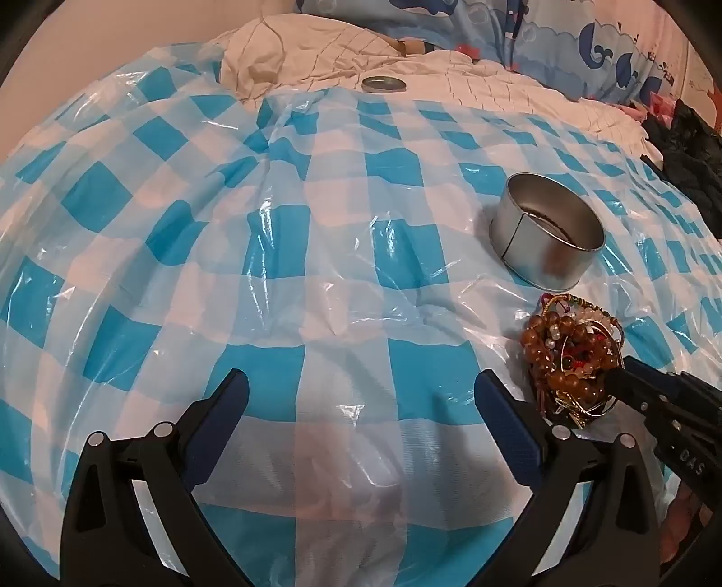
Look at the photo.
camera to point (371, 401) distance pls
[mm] Roughly 130 mm from the viewpoint.
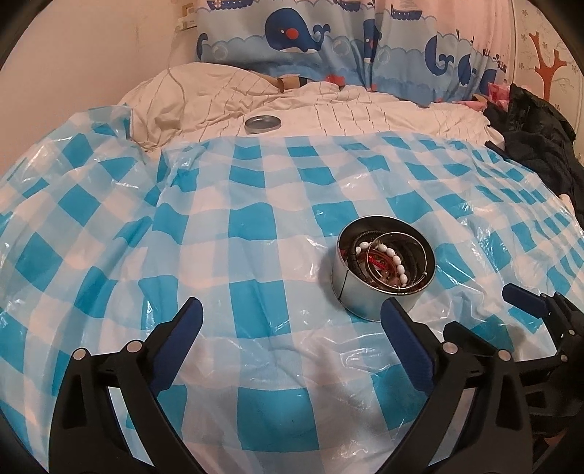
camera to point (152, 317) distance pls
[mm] Roughly 179 mm from the viewpoint.
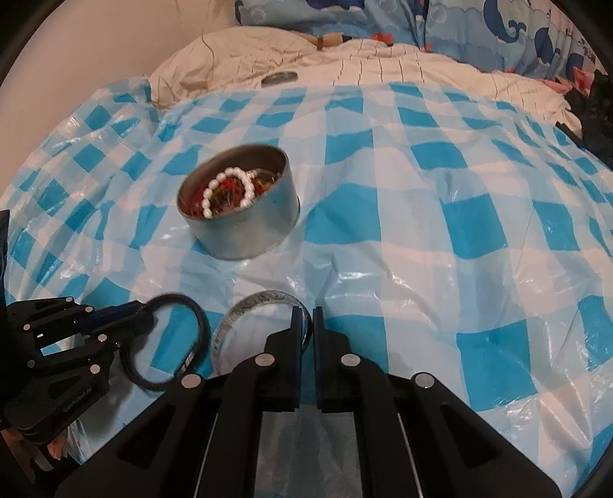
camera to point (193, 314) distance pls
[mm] Roughly 157 mm from the viewpoint.
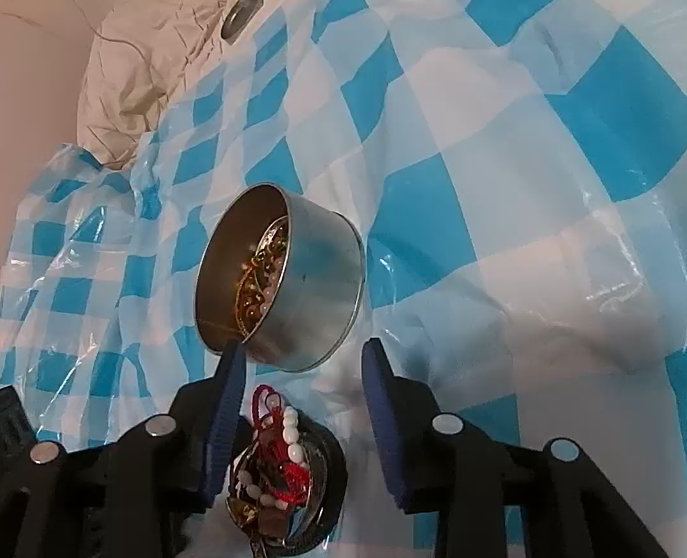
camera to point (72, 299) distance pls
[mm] Roughly 441 mm from the viewpoint.
